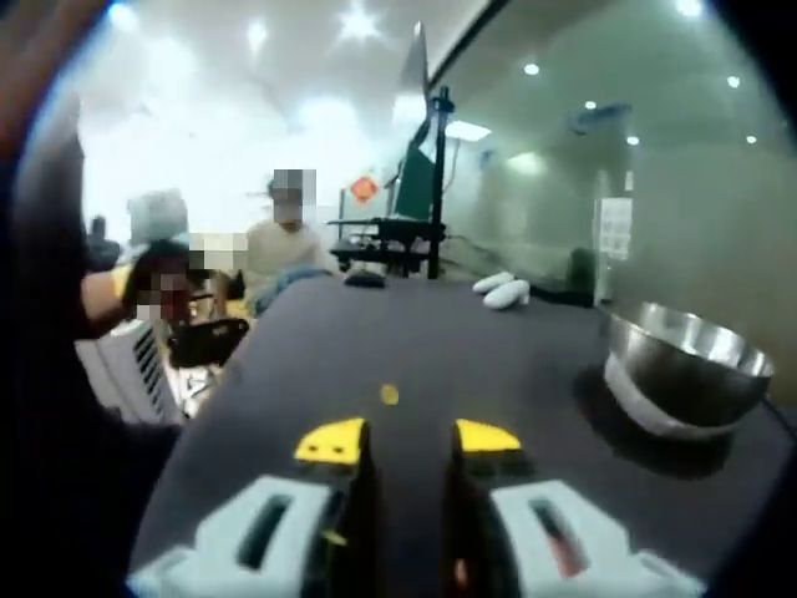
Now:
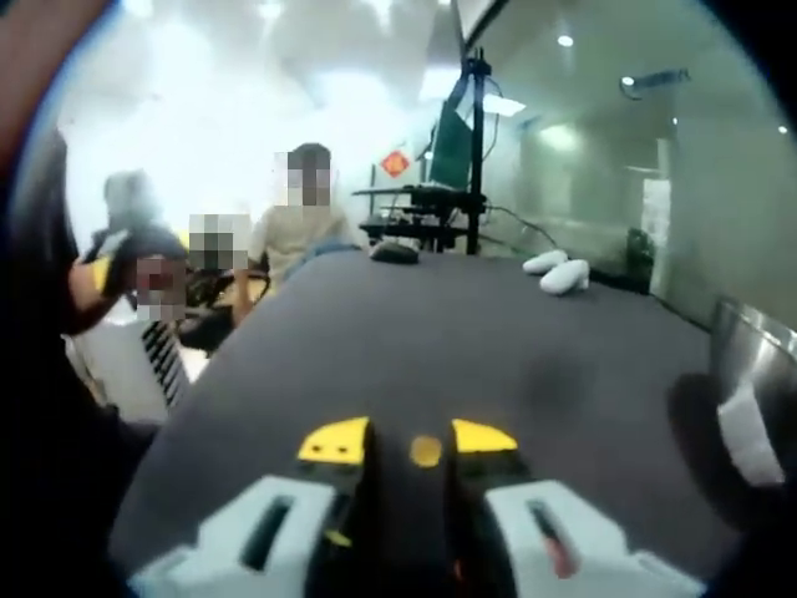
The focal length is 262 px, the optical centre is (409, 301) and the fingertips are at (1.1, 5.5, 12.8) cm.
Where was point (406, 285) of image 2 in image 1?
[377, 306]
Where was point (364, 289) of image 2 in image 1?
[341, 309]
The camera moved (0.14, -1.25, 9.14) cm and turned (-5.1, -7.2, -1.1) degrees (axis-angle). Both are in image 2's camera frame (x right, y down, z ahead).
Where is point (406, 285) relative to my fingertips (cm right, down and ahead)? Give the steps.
Same point in image 1: (377, 306)
Lens distortion: small
With the camera's turn undone = (377, 306) rotated by (5.1, 7.2, 1.1) degrees = (410, 282)
Shift in x = 410 − 406 = 4 px, too small to triangulate
Depth by eye ≈ 37.1 cm
Right of the camera = (x − centre x) × depth ÷ focal length = (406 − 409) × 37.1 ÷ 262 = -0.4 cm
Down from the camera = (y − centre y) × depth ÷ focal length = (285 − 301) × 37.1 ÷ 262 = -2.3 cm
Offset = (right, down, depth) − fingertips = (-0.4, -2.3, 37.1) − (1.1, 5.5, 12.8) = (-1.5, -7.8, 24.3) cm
If I closed now, would that point be between the fingertips? no
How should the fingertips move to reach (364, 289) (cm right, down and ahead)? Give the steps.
Same point in image 1: (341, 309)
Lens distortion: too large to triangulate
Depth by eye ≈ 34.9 cm
Right of the camera = (x − centre x) × depth ÷ focal length = (364 − 409) × 34.9 ÷ 262 = -6.0 cm
Down from the camera = (y − centre y) × depth ÷ focal length = (289 − 301) × 34.9 ÷ 262 = -1.6 cm
Offset = (right, down, depth) − fingertips = (-6.0, -1.6, 34.9) − (1.1, 5.5, 12.8) = (-7.1, -7.1, 22.1) cm
If I closed now, would that point be between the fingertips? no
